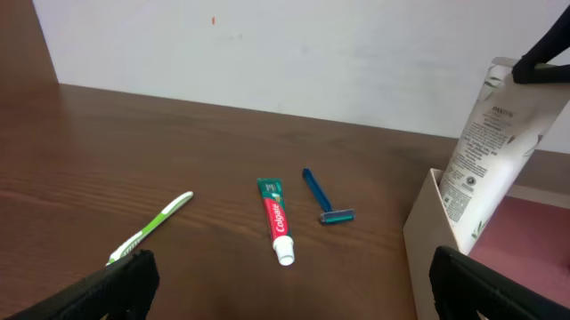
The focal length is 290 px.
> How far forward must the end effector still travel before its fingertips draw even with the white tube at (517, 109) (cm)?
14.3
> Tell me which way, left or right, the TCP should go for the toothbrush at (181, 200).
left
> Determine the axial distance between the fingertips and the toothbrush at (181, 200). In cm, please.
22.2
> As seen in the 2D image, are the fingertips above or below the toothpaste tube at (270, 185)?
below
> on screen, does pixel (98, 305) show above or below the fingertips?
below
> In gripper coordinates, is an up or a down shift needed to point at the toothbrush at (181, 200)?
down
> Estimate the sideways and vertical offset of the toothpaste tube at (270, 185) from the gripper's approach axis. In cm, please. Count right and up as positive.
-2.3, -12.8
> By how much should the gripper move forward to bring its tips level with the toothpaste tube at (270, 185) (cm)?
26.4
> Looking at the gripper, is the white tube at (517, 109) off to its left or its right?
right
